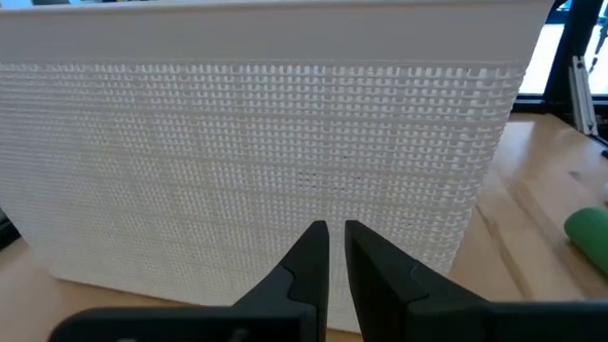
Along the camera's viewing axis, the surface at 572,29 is 56 centimeters out.
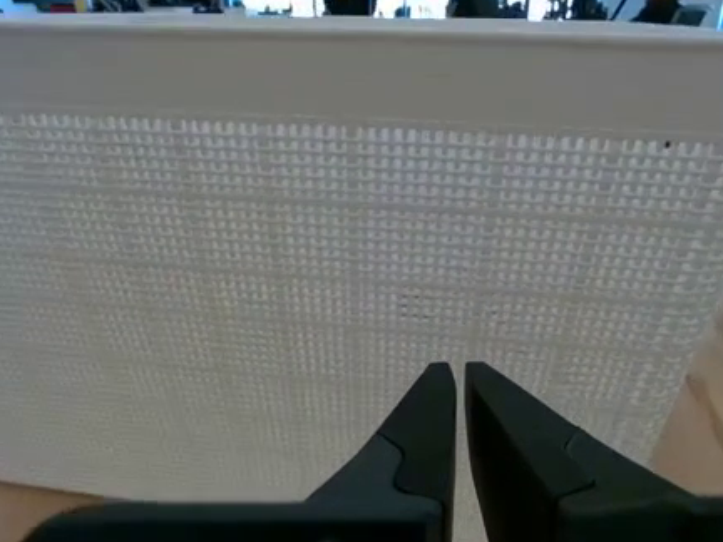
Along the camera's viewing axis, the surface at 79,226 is 18 centimeters out.
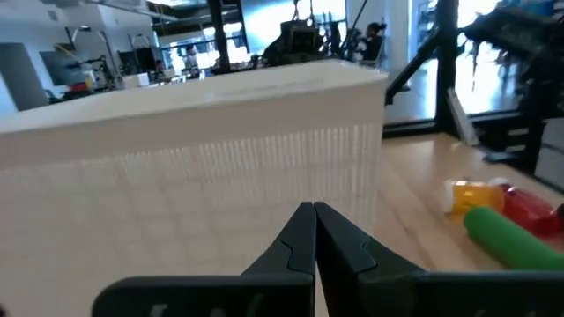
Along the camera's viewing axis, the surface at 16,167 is 16 centimeters out.
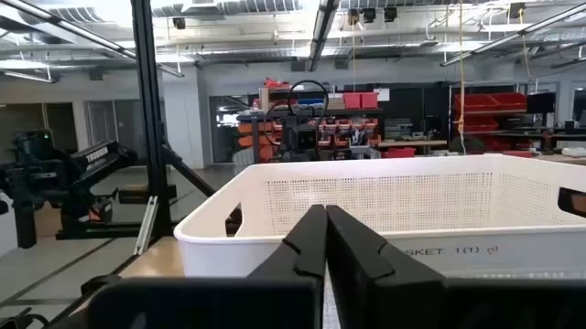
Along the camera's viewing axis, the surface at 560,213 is 34 centimeters out.
